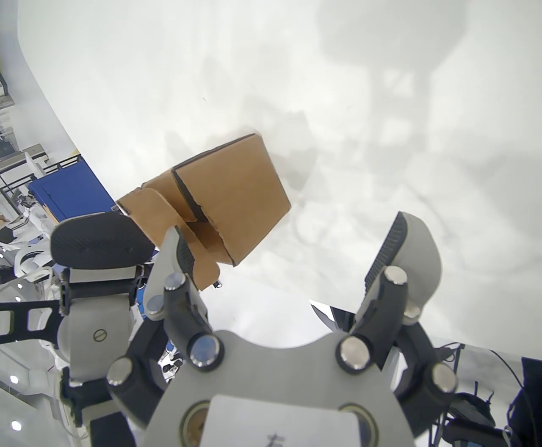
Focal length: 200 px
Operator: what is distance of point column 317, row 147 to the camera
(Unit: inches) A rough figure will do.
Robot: 6 in.
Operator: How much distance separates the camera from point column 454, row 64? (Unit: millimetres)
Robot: 93 mm.
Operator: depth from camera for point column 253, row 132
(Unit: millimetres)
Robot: 174 mm.
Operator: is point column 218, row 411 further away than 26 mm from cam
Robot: Yes.
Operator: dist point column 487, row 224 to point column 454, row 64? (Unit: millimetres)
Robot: 96 mm.
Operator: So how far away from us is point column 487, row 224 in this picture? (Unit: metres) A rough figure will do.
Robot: 0.12 m.
